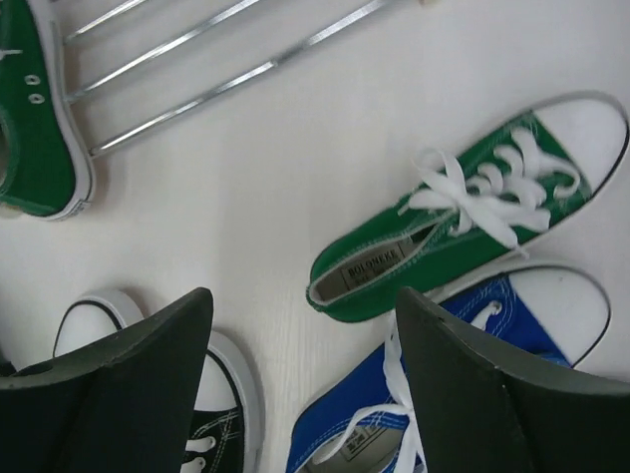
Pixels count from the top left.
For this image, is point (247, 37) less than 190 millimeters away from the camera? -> No.
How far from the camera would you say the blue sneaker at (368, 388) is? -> ~259 millimeters.
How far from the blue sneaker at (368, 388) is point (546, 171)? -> ~192 millimeters.
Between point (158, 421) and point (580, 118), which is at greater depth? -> Point (580, 118).
